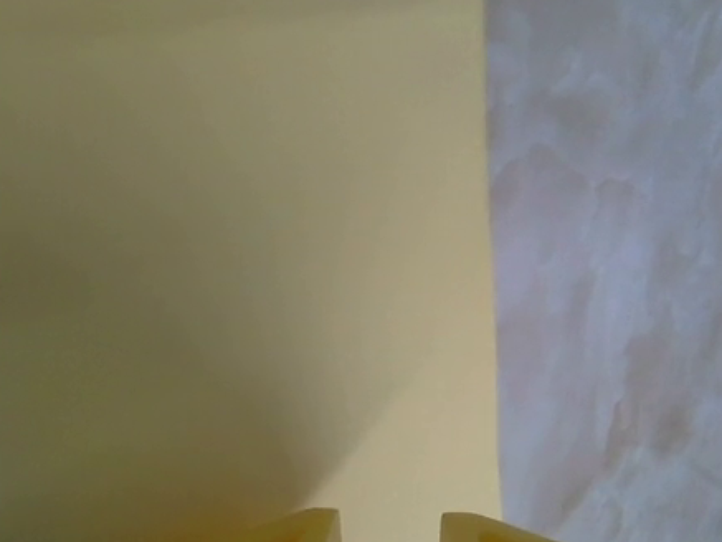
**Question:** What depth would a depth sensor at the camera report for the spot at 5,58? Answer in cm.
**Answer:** About 7.0cm

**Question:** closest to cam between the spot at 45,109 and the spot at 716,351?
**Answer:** The spot at 45,109

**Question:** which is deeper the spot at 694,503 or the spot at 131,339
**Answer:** The spot at 694,503

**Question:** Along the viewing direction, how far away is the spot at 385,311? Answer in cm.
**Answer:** About 11.2cm

